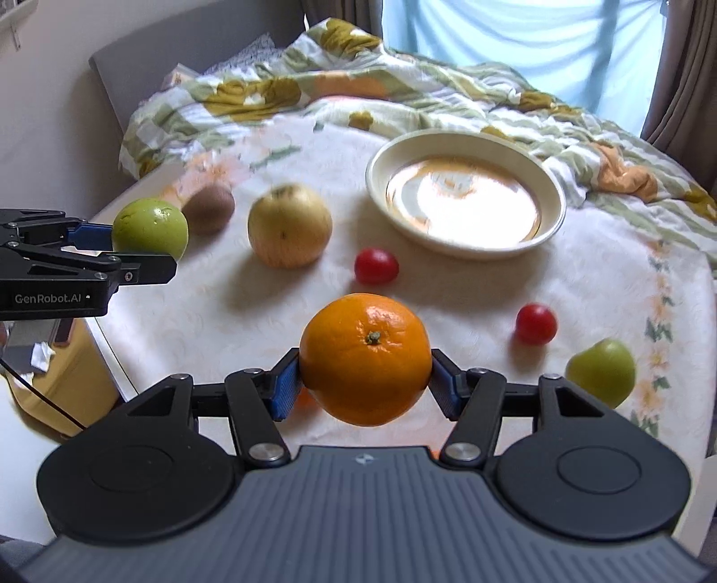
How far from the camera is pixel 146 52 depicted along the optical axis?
2.692 ft

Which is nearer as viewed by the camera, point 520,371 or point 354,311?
point 354,311

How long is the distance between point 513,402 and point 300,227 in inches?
7.81

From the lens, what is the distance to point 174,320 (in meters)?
0.25

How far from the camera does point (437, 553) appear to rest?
33 mm

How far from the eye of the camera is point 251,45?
1164mm

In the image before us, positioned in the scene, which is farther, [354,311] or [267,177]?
[267,177]

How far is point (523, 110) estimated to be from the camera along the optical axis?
2.898 feet

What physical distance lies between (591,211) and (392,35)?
4.390ft

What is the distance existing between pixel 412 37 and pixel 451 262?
1557mm

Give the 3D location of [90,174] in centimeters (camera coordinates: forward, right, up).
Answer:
(88.4, -101.1, 38.2)

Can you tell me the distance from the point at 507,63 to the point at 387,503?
62.49 inches

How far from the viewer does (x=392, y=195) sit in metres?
0.32

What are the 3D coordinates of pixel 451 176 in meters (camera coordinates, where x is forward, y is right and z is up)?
(0.339, 0.095, 0.109)

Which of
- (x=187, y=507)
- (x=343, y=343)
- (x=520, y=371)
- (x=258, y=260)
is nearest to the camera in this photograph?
(x=187, y=507)

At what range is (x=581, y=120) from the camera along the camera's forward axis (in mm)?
786

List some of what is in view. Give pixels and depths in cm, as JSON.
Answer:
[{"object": "red cherry tomato", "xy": [377, 266], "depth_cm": 24.9}, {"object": "cream bowl", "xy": [466, 139], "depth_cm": 35.2}, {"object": "table", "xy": [448, 292], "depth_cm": 25.4}, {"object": "large yellow-green apple", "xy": [290, 232], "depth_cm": 24.4}, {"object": "brown kiwi", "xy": [209, 207], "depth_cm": 29.3}, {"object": "small green apple", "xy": [602, 372], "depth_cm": 15.9}]

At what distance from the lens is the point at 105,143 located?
2.888 feet
